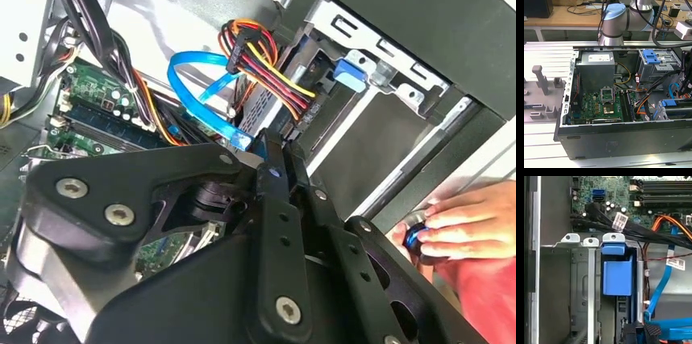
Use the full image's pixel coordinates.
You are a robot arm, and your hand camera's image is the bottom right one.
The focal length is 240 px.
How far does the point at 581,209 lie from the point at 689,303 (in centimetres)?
20.0

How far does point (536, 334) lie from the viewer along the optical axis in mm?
192

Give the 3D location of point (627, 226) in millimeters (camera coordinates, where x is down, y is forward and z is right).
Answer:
(-36, 261, 21)

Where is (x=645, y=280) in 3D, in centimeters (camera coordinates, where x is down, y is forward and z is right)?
(2.2, 26.8, 4.1)

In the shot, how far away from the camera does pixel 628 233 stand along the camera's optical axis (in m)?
0.27

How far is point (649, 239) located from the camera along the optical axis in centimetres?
26.8

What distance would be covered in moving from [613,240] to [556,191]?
0.11 metres

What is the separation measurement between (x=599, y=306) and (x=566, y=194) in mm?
163

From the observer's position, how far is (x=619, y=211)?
1.074 feet

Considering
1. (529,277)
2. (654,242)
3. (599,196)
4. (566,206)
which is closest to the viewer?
(529,277)

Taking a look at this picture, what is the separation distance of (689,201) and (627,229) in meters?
0.10

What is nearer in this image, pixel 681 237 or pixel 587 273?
pixel 681 237

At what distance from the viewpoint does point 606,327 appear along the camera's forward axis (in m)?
0.20

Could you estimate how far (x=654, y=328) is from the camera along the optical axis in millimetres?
156

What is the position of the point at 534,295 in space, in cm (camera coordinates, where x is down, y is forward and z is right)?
(2.7, 19.1, -5.5)

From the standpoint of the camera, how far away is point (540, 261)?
0.633ft

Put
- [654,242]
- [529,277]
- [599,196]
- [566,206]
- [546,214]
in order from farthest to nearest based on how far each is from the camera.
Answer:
[599,196], [566,206], [654,242], [546,214], [529,277]

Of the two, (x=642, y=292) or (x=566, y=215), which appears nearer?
(x=642, y=292)

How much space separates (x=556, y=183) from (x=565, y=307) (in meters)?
0.16

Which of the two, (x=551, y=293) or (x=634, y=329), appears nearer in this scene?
(x=634, y=329)

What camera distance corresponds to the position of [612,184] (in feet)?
1.08

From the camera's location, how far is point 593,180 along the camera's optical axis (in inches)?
13.11

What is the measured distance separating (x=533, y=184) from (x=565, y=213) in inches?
4.41
